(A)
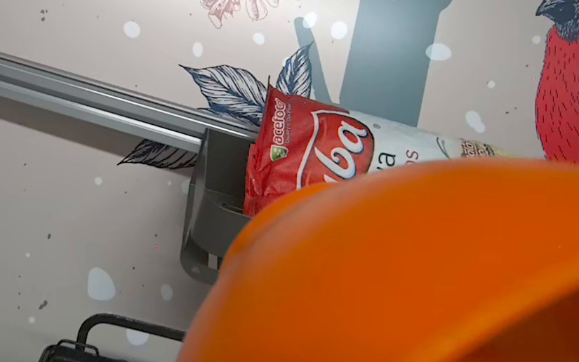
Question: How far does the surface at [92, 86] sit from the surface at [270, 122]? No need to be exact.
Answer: 167 millimeters

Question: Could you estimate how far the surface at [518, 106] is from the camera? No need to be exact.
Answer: 560 millimeters

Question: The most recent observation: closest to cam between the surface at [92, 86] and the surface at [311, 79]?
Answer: the surface at [92, 86]

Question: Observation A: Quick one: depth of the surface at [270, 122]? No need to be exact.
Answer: 409 millimeters

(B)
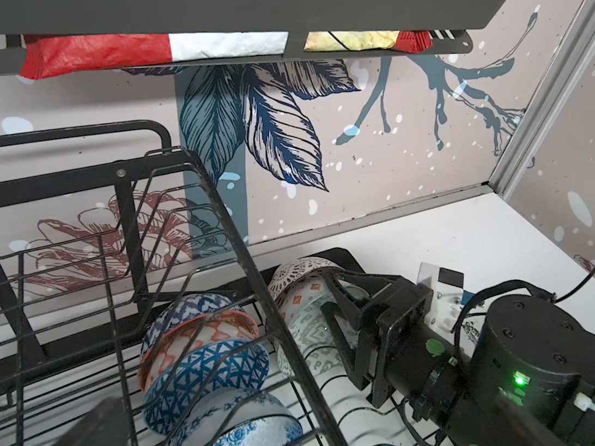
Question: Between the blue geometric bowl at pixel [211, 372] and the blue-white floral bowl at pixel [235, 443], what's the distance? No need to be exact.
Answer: 53 millimeters

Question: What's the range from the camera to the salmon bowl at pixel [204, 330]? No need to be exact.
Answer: 327 millimeters

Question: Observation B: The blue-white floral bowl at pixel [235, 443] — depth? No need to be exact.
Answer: 287 millimeters

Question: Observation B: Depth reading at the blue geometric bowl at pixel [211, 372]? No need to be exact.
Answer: 312 millimeters

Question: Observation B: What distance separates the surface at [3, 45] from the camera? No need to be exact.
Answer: 206 millimeters

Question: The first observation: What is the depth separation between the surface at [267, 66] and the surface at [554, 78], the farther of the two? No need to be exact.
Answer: 75 millimeters

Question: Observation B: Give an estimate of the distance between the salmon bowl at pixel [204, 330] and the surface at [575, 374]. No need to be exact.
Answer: 265 millimeters

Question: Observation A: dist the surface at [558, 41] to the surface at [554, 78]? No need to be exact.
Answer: 36 millimeters

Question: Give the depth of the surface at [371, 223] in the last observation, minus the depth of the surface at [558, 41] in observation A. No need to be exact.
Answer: 87 millimeters

